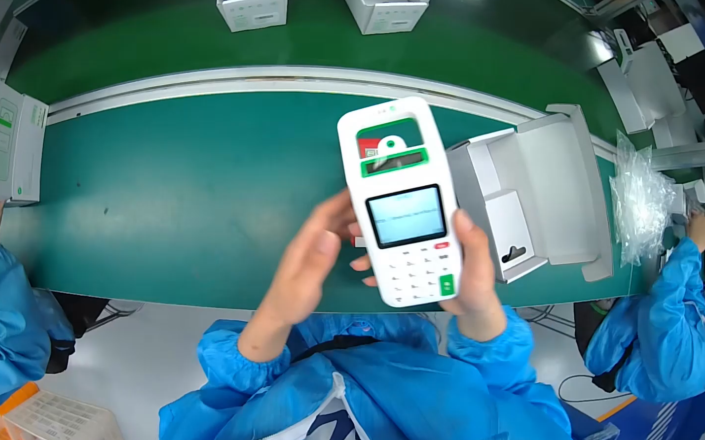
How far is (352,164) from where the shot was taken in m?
0.23

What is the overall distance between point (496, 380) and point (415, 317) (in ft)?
0.71

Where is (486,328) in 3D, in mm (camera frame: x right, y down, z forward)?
(135, 102, 265)

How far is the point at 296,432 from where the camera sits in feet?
0.56

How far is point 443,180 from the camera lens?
21.5 centimetres

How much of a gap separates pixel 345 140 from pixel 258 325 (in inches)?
7.46

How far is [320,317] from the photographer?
1.504ft

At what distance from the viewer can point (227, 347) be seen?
0.30 meters

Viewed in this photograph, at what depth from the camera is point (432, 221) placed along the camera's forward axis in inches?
8.92

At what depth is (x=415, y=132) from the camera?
0.797 feet

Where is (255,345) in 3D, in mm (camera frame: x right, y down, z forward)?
(-96, 125, 275)

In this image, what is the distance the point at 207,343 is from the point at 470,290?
287 mm

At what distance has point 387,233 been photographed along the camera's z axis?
0.772ft

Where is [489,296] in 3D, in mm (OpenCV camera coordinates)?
(121, 63, 241)

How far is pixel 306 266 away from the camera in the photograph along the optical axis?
0.800ft

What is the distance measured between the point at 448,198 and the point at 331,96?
0.26 m
